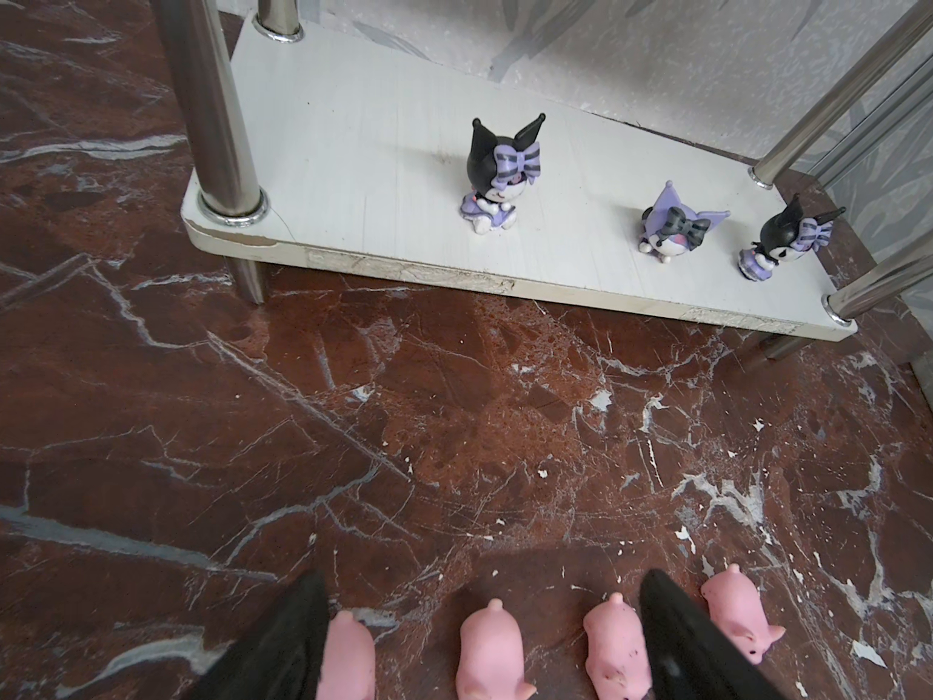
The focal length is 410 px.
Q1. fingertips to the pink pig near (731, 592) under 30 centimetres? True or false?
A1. true

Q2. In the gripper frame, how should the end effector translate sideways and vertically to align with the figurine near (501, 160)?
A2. 9 millimetres right, then 80 millimetres up

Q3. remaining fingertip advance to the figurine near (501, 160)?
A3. 171 millimetres

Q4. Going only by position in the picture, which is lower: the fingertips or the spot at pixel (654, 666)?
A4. the spot at pixel (654, 666)

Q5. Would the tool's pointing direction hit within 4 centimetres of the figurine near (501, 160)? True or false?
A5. false

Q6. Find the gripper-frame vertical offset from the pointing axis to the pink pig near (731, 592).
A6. 138 millimetres down

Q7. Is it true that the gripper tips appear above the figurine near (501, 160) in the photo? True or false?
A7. false

